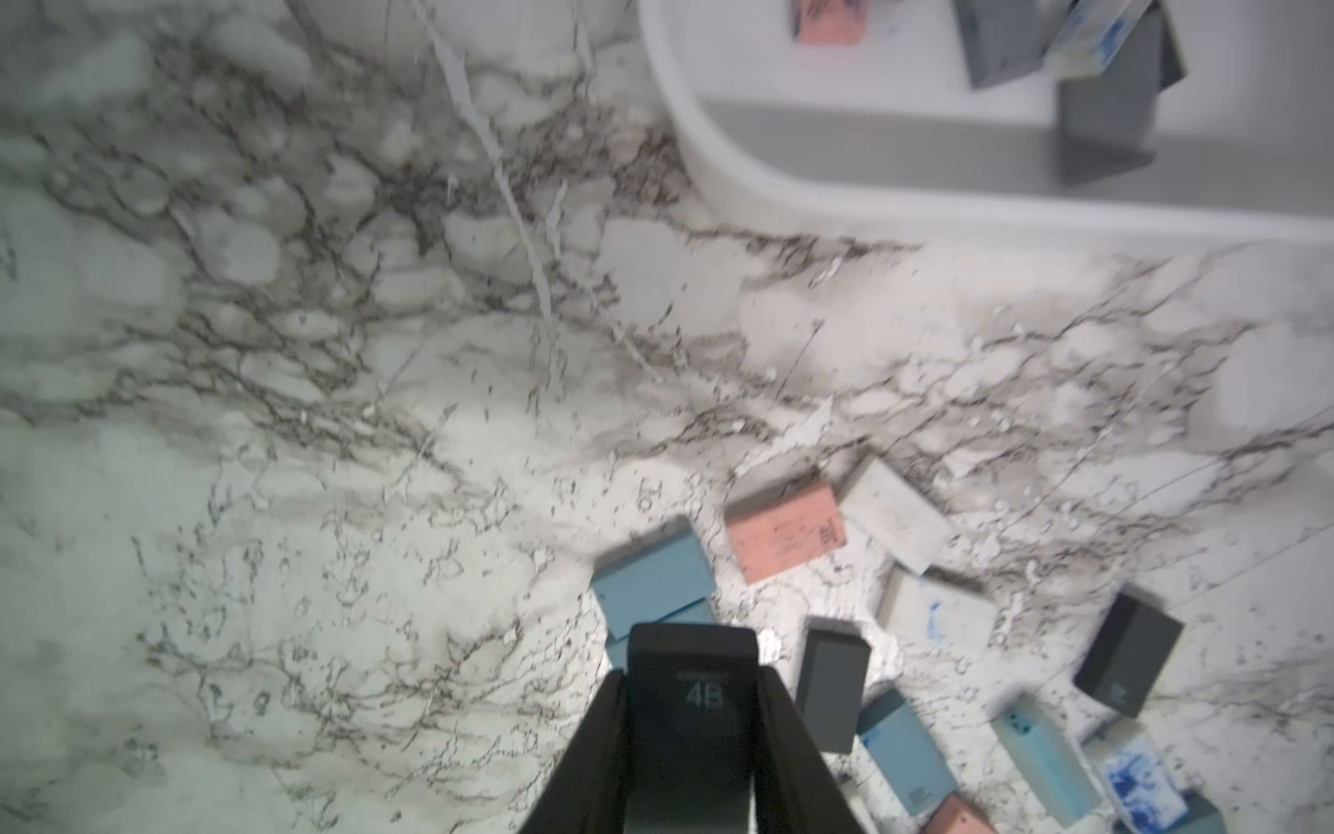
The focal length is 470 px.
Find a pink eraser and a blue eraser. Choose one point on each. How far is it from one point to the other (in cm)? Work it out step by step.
Pink eraser: pixel (780, 536), depth ≈ 17.7 cm
Blue eraser: pixel (891, 731), depth ≈ 18.8 cm
Offset across the image ≈ 8.9 cm
Depth offset = 18.8 - 17.7 = 1.1 cm
Total distance = sqrt(offset across the image^2 + depth offset^2) = sqrt(8.9^2 + 1.1^2) = 9.0 cm
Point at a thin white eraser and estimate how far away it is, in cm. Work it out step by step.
Location: (928, 612)
Opposite edges: (884, 597), (990, 630)
Span in pixels = sqrt((990 - 884)^2 + (630 - 597)^2) = 111 px
Real span ≈ 4.7 cm
Depth = focal length * real span / span in pixels = 470 * 4.7 / 111 = 19.9 cm
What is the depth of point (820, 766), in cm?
6.8
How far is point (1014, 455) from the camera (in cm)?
18.9
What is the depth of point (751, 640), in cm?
8.3
